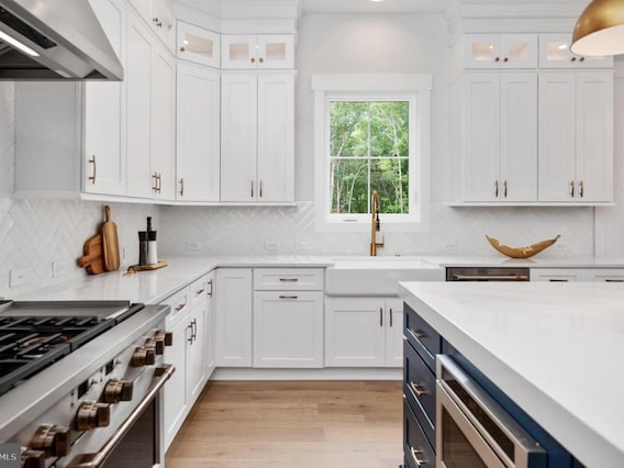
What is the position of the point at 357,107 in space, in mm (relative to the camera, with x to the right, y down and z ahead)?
(423, -1184, 4119)

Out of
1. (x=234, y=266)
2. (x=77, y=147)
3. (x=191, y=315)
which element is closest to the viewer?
(x=77, y=147)

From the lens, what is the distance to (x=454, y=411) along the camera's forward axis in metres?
1.22

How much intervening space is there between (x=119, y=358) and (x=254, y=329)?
2101mm

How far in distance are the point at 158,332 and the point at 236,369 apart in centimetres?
189

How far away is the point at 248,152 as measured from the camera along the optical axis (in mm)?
3628

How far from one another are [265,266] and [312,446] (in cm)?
133

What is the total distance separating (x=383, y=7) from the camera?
3896mm

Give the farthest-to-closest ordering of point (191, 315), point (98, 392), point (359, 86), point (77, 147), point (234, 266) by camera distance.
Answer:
point (359, 86) → point (234, 266) → point (191, 315) → point (77, 147) → point (98, 392)

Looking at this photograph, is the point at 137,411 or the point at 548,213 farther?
the point at 548,213

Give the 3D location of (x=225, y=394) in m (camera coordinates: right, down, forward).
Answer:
(-0.62, 1.15, 3.12)

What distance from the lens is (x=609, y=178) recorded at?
12.2 ft

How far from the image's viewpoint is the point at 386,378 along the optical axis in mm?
3437

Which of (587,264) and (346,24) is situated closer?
(587,264)

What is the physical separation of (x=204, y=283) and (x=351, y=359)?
1259 millimetres

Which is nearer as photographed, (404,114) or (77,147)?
(77,147)

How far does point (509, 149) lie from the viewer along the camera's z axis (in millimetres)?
3683

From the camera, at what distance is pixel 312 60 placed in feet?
13.1

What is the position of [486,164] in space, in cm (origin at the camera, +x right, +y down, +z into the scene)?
(144, -58, 369)

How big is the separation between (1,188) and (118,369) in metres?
1.10

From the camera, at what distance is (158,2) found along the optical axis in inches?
115

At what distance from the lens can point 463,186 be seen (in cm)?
371

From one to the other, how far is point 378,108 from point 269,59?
3.67 feet
